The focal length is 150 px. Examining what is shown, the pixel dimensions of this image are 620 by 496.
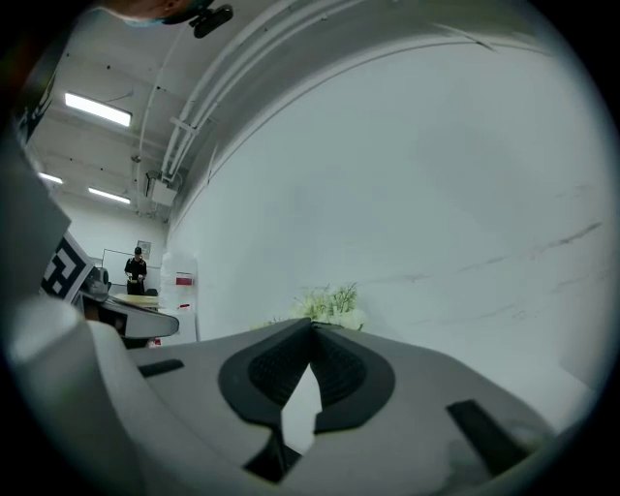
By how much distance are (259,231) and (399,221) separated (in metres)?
0.59

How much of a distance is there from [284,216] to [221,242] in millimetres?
632

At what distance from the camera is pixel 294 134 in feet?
2.33

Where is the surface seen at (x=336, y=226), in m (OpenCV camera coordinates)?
(0.083, -0.064, 0.462)

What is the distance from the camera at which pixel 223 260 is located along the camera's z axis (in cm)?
88.2

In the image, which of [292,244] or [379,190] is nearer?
[379,190]

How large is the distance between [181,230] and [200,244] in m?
1.56

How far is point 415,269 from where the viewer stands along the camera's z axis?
0.32 m

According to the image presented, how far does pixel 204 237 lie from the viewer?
120.3 cm

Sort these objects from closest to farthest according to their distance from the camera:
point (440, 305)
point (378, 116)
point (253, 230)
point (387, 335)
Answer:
point (440, 305) → point (387, 335) → point (378, 116) → point (253, 230)

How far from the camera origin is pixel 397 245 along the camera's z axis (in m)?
0.35

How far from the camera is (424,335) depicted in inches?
10.47

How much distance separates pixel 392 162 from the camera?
0.39 metres

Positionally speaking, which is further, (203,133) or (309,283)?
(203,133)

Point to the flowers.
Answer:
[327, 302]

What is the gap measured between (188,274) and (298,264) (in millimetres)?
1359

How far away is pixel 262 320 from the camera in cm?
56.2

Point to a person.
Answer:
(137, 269)

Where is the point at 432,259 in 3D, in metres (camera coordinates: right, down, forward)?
(0.296, 0.031, 0.296)
